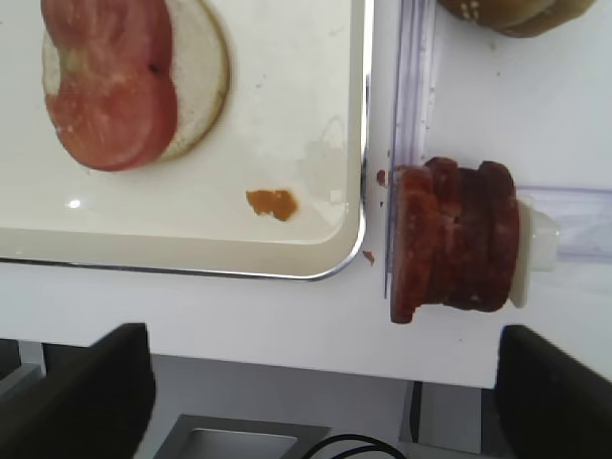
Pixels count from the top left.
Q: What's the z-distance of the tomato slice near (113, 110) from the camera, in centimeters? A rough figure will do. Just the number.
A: 22
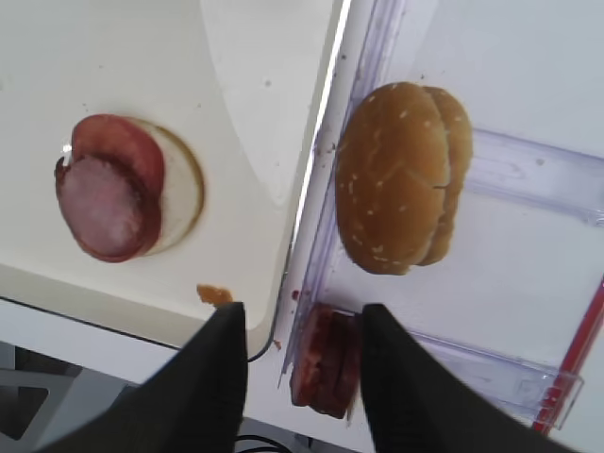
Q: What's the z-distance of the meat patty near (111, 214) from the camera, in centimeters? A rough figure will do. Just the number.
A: 27
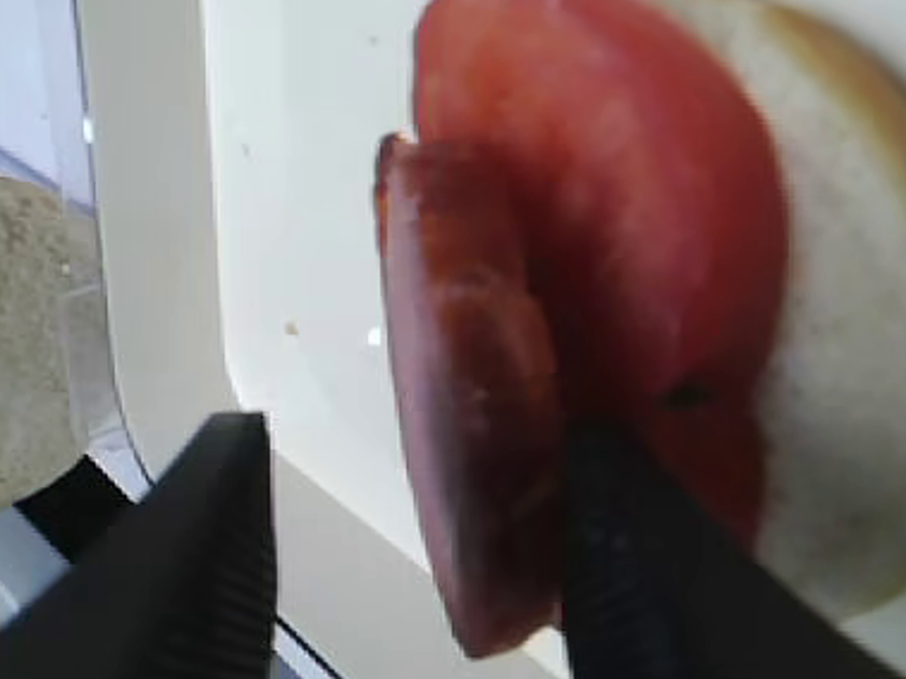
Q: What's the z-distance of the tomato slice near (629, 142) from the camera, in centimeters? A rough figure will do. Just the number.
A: 13
